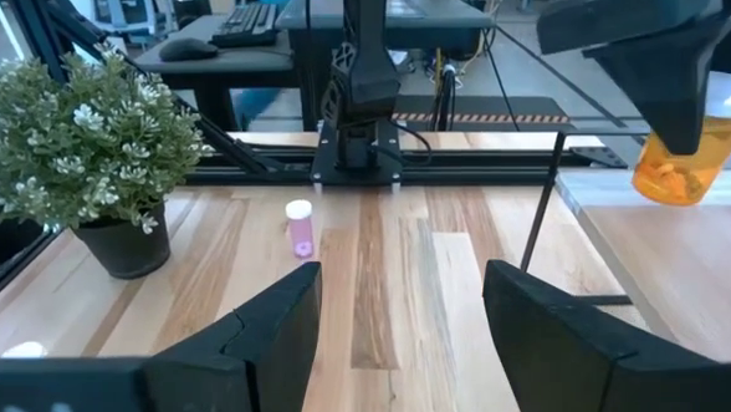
When the point at <592, 110> and the point at <326, 15> are compared by camera distance, the farther is the point at <592, 110>.
When the point at <399, 220> and the point at <506, 13> are compared by camera distance, the farther is the point at <506, 13>.
When the point at <703, 173> and the point at <198, 266> are compared by camera distance, the farther is the point at <198, 266>.
The distance from the camera to the point at <573, 97> comes out to 316.2 cm.
The vector from the point at <573, 97> to the point at <592, 110> has a length of 26.4 cm.
